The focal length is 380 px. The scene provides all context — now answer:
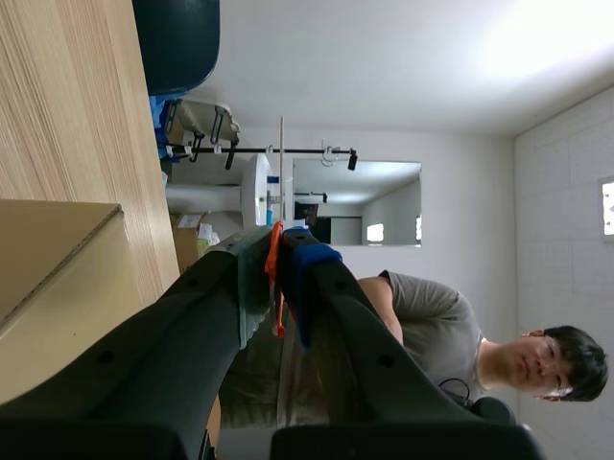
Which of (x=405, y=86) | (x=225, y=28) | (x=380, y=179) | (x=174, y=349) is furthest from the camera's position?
(x=380, y=179)

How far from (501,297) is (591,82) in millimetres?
1352

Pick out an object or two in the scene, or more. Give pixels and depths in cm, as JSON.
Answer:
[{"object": "person", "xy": [431, 332], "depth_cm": 93.1}]

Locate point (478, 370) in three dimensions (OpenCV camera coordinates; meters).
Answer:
(0.420, 0.363, 0.947)

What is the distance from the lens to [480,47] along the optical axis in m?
1.506

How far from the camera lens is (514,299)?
8.089 feet

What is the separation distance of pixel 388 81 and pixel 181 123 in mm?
1211

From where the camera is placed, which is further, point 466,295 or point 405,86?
point 466,295

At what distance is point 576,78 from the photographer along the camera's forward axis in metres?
1.717

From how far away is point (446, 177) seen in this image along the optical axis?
250.1 cm

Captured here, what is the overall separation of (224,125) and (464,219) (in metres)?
1.640

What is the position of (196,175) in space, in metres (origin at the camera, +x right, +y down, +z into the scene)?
(-0.756, -0.338, 2.433)

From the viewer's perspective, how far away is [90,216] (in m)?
0.150

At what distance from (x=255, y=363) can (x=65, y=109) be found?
0.896 meters

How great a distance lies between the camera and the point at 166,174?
2.247m

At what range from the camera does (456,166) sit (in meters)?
2.502

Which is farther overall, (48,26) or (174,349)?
(48,26)

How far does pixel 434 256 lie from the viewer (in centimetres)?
248.7
